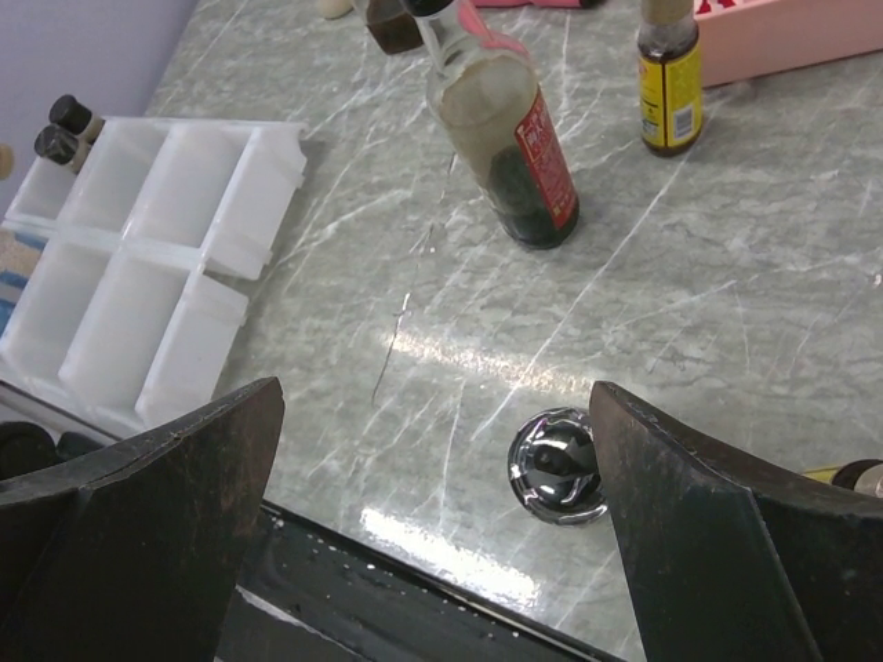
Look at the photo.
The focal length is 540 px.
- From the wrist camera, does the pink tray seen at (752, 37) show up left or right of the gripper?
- right
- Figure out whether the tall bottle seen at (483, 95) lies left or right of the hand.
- right
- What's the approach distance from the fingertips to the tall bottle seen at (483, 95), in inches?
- 8.1 in
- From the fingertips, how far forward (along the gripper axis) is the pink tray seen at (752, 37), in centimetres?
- 32.2 cm
